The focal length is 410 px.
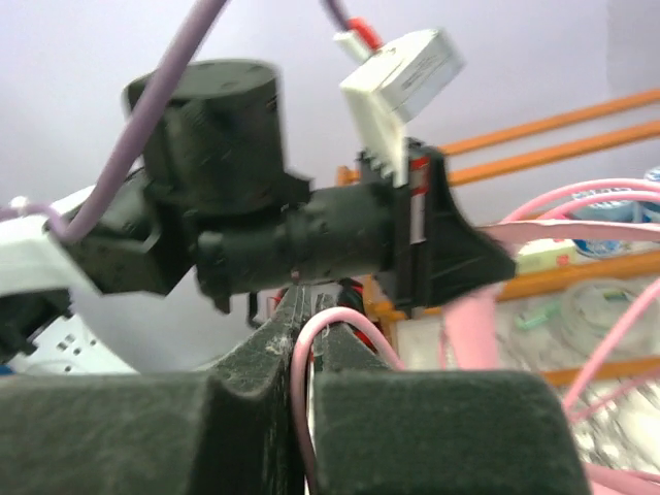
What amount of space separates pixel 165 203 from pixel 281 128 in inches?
3.00

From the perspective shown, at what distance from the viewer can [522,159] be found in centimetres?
44.3

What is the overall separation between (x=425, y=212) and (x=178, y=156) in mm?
129

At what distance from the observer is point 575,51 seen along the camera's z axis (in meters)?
0.641

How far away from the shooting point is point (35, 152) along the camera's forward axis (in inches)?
22.34

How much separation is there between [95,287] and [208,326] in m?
0.526

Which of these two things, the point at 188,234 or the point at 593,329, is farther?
the point at 593,329

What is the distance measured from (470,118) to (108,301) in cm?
68.4

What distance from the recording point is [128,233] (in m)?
0.216

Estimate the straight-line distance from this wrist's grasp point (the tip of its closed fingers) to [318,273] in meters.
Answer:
0.083

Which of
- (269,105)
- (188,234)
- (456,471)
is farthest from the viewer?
(188,234)

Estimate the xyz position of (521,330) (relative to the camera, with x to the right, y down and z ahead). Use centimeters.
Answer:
(28.7, 12.2, 61.2)

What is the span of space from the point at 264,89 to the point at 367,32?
74 millimetres

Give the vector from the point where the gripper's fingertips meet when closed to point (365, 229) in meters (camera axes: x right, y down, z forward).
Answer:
(0.024, -0.031, 0.078)

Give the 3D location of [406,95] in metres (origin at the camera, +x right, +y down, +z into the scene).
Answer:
(0.035, -0.073, 0.191)

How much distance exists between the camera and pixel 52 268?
265 mm

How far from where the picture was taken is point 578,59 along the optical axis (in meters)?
0.648

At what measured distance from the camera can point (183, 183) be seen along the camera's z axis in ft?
0.638

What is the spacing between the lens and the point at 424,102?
0.641 ft

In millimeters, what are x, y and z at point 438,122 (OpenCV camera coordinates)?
(171, -207, 652)

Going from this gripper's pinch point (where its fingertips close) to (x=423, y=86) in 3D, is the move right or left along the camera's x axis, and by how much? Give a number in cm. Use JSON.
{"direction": "right", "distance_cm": 4.9}

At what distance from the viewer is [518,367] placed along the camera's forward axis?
1.859 ft

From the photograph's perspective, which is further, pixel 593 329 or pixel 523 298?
pixel 523 298

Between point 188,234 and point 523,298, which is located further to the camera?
point 523,298

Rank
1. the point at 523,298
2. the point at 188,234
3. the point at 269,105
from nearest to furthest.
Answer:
the point at 269,105 → the point at 188,234 → the point at 523,298

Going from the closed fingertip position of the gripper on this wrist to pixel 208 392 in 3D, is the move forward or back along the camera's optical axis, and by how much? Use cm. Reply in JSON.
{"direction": "back", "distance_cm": 11.0}

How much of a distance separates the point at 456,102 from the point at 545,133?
184 mm
